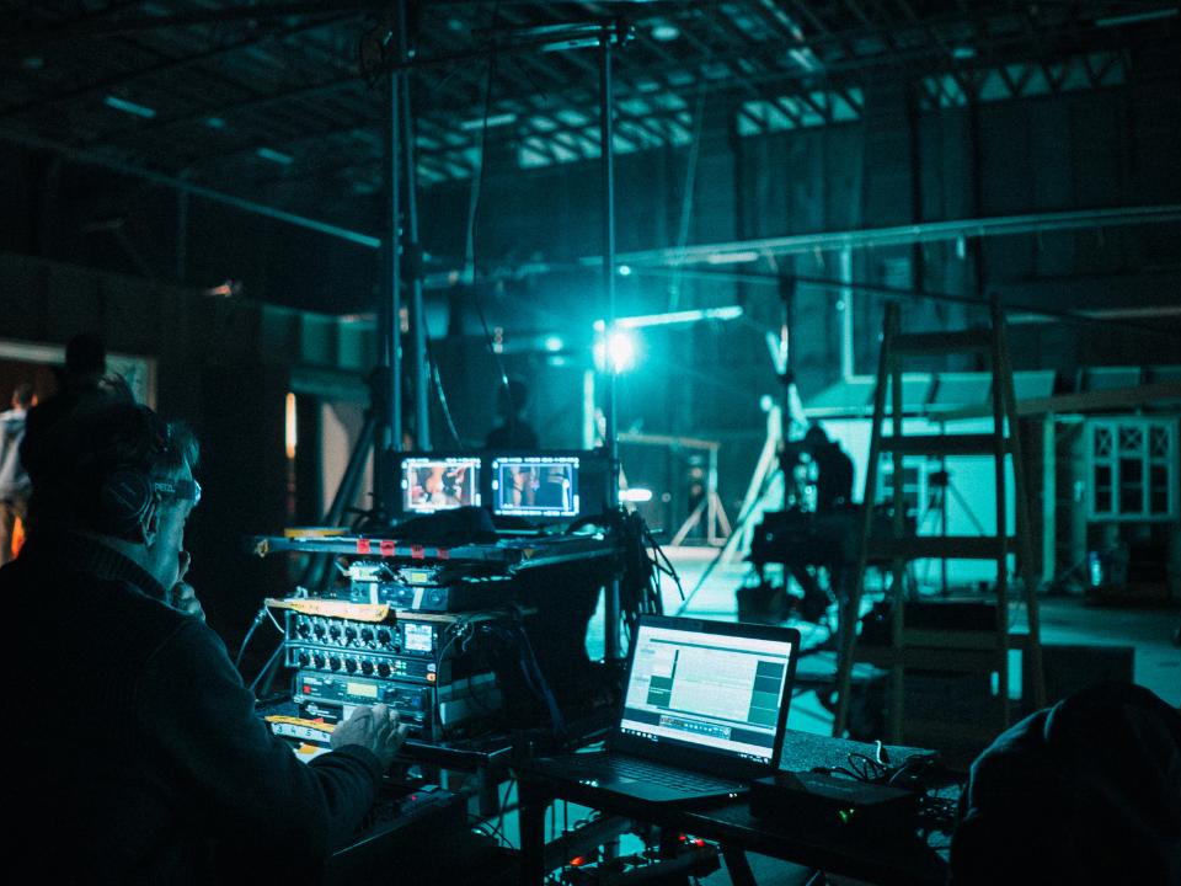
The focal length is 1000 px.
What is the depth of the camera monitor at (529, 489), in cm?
296.1
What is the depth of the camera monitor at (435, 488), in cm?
310.9
